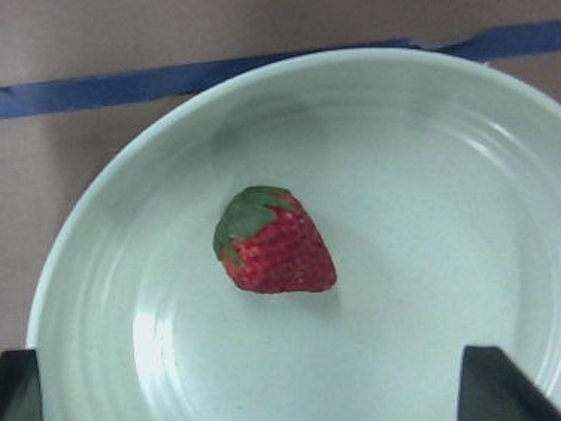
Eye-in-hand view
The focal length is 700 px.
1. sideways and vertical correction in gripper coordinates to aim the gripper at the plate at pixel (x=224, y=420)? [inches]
0.2 in left, then 2.1 in down
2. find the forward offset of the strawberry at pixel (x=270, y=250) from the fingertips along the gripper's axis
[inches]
1.7 in
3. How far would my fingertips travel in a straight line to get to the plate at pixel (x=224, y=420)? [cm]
8.9 cm
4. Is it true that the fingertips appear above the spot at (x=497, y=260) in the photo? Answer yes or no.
no
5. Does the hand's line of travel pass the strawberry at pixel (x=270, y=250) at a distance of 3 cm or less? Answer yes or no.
yes
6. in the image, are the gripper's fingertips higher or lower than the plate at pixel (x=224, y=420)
higher
